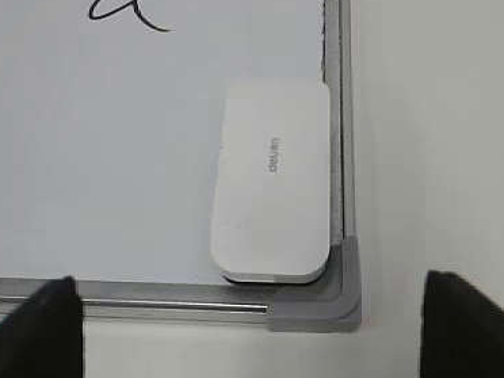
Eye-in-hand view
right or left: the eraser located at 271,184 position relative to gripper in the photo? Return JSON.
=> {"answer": "right"}
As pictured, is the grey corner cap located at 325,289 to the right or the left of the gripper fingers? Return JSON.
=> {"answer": "right"}
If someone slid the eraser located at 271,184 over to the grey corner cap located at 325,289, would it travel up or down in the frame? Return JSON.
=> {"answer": "down"}
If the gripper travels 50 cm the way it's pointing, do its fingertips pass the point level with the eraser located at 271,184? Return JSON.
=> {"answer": true}
